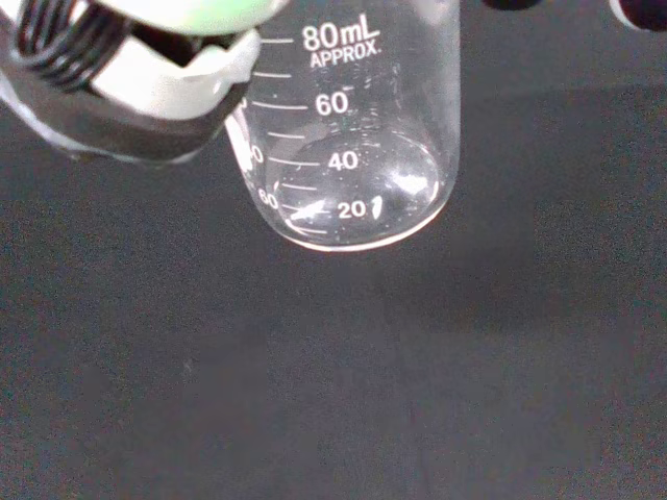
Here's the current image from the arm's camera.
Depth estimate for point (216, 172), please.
Depth: 38.0 cm.
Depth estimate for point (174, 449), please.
Depth: 24.5 cm.
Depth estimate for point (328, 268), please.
Depth: 31.7 cm.
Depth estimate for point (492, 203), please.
Depth: 35.2 cm.
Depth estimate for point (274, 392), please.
Depth: 26.3 cm.
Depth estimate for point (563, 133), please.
Depth: 40.4 cm.
